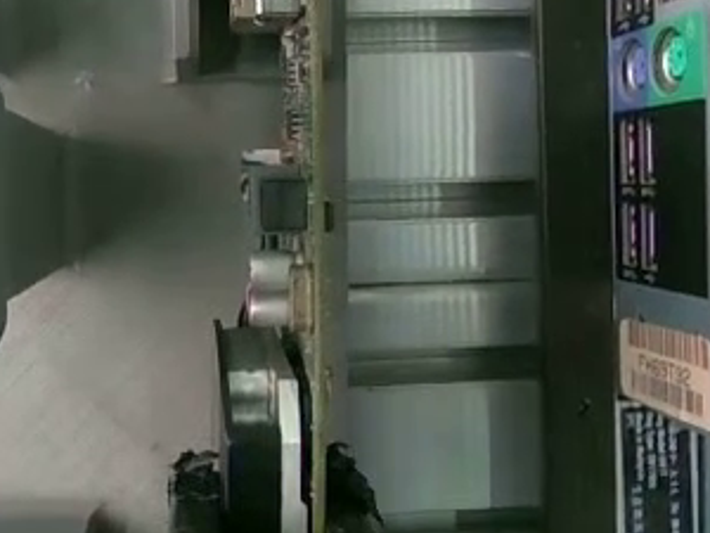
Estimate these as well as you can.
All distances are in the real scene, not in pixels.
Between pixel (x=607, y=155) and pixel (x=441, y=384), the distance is 67 millimeters.
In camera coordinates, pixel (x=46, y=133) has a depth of 190 millimeters.
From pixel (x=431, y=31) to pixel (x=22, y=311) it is 118 millimeters.
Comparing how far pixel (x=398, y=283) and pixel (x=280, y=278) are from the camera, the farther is pixel (x=398, y=283).
